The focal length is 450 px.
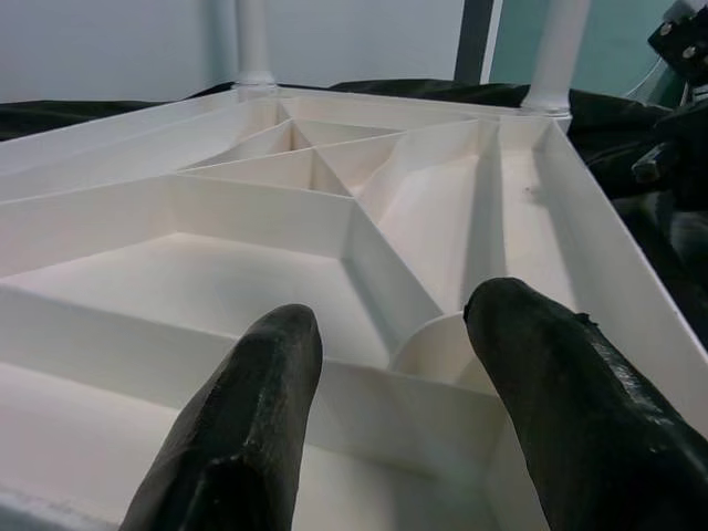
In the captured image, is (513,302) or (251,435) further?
(513,302)

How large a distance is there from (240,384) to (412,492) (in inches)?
2.93

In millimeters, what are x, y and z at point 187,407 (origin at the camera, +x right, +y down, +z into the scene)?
(-26, 21, 67)

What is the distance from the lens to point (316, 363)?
0.097 m

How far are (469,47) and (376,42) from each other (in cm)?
22.6

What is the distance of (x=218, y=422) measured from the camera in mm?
60

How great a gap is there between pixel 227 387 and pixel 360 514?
0.228 ft

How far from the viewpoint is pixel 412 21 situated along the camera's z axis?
0.875 m

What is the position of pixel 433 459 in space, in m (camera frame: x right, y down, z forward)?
(0.020, 0.052, 0.120)

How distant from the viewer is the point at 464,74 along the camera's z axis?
0.976 meters

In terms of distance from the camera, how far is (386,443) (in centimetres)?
12.2

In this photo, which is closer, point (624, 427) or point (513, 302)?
point (624, 427)

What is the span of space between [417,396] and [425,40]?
939 mm

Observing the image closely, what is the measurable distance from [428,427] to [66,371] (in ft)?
0.382

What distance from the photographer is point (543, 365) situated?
71 millimetres

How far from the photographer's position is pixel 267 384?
6.7 cm

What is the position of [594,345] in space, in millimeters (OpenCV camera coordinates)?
(36, 13, 69)

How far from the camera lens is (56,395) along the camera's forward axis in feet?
0.460

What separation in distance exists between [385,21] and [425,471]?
895mm

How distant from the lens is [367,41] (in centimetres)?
84.7
